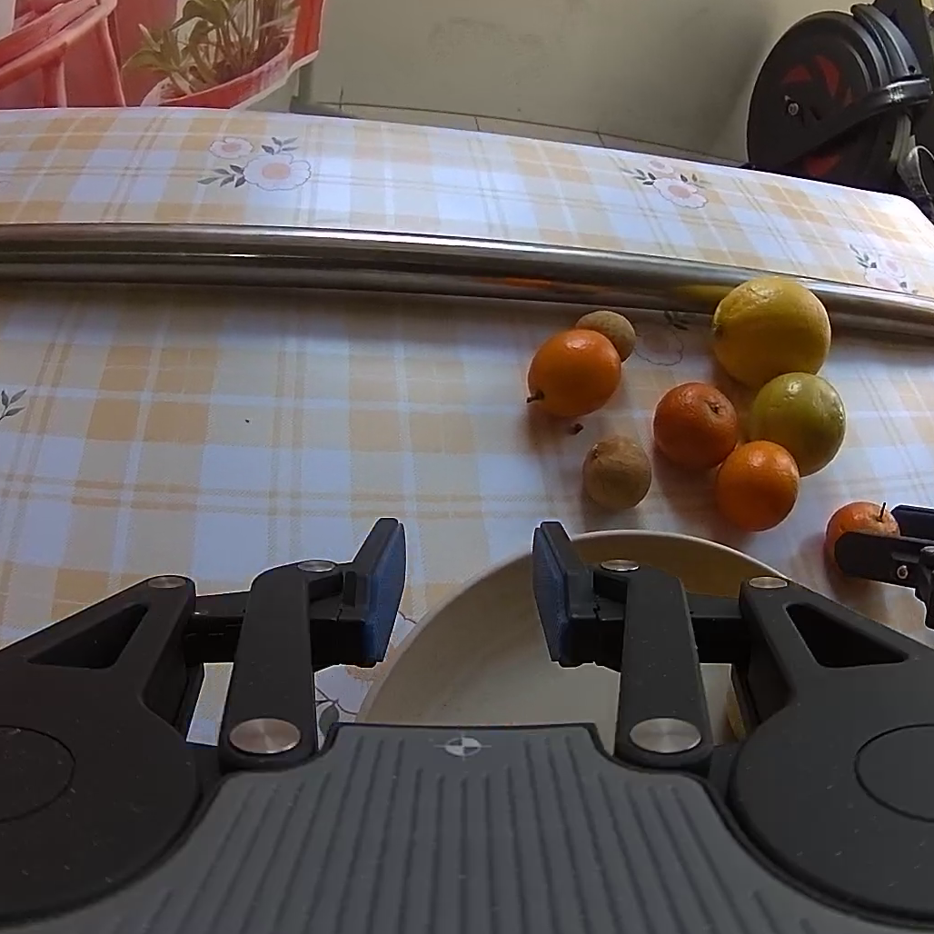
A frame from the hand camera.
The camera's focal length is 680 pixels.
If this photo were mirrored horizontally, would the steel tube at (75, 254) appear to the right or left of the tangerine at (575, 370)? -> right
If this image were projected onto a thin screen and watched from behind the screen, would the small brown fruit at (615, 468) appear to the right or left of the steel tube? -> left
